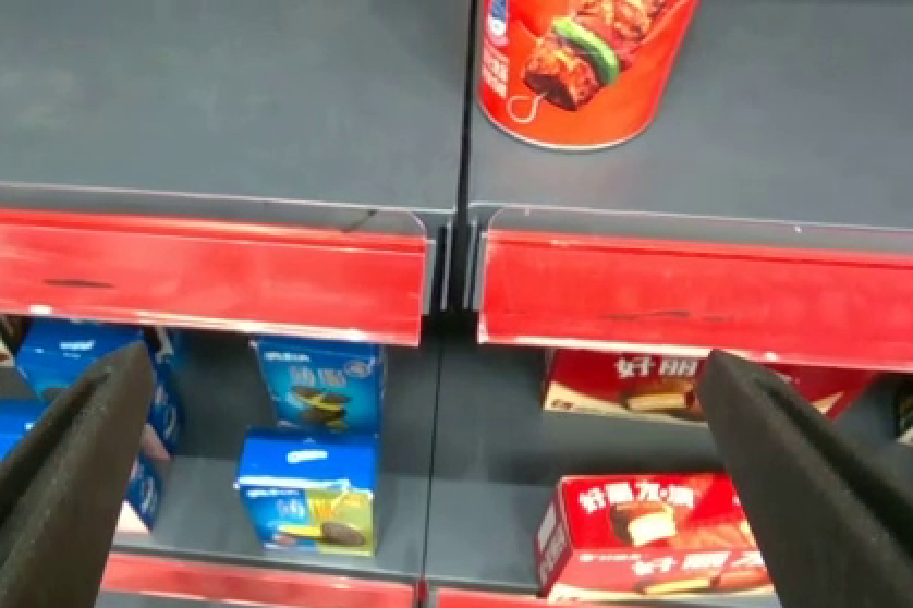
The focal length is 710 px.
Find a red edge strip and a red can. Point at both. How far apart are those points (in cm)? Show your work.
Red edge strip: at (153, 576), depth ≈ 63.6 cm
Red can: at (580, 55), depth ≈ 23.8 cm
Gap in the image plane ≈ 38.9 cm
Depth gap = 63.6 - 23.8 = 39.8 cm
Distance = √(gap in the image plane² + depth gap²) = √(38.9² + 39.8²) = 55.7 cm
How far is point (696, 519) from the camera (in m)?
0.52
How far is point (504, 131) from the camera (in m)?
0.27
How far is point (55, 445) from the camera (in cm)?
10.0
